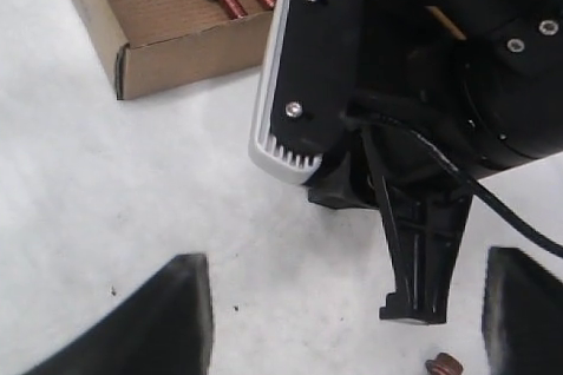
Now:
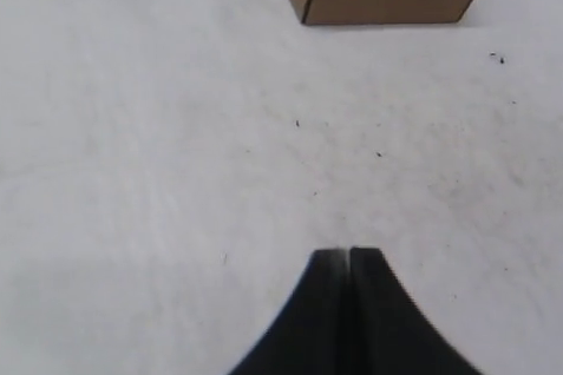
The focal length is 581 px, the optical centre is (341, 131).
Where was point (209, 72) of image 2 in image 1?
out of view
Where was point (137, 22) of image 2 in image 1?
out of view
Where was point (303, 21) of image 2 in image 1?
[120, 97]
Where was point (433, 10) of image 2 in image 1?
hidden
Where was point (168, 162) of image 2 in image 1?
out of view
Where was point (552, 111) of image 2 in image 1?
hidden
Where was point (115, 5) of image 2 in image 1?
out of view
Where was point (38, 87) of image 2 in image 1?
out of view
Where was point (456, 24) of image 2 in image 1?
hidden
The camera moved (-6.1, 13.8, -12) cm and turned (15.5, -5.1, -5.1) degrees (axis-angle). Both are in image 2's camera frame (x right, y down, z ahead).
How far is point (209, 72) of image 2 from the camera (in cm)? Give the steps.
In image 1: out of view, so can't triangulate
Depth ≈ 37.1 cm
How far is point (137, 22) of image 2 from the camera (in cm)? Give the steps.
In image 1: out of view, so can't triangulate
Depth ≈ 38.2 cm
